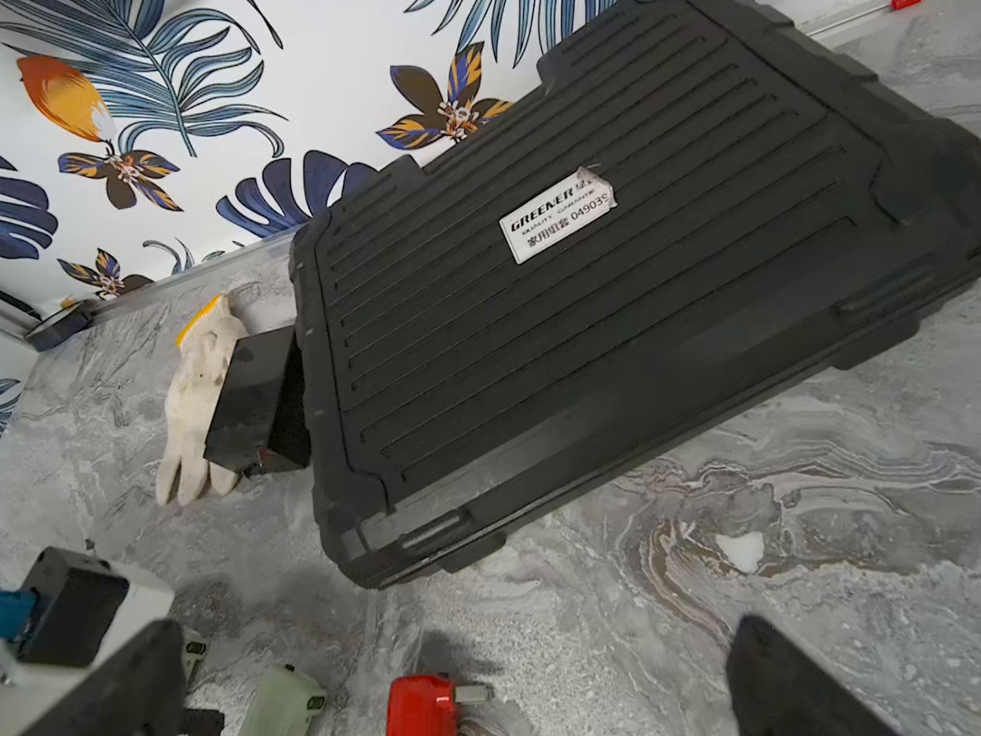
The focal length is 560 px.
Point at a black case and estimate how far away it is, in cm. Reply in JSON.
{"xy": [813, 209], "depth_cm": 25.9}
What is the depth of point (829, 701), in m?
0.075
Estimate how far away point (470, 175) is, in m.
0.390
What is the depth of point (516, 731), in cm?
28.6
